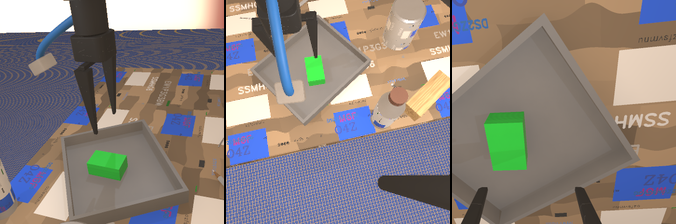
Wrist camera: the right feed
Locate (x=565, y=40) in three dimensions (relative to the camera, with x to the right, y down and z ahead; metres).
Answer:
(0.000, -0.070, 0.169)

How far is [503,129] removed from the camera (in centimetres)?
16.7

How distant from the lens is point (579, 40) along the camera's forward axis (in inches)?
6.75

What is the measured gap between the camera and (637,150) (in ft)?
0.80

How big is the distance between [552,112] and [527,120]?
32mm

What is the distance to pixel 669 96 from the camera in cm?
21.5

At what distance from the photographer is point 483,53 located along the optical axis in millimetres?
159

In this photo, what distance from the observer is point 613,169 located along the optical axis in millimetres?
215

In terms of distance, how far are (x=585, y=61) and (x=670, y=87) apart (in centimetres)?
9.9

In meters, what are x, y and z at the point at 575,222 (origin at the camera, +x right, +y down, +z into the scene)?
(0.017, 0.185, 0.295)

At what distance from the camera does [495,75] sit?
168 millimetres

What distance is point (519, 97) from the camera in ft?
0.60

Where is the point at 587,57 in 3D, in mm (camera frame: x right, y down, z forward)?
(22, -55, 180)

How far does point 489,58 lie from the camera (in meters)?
0.16
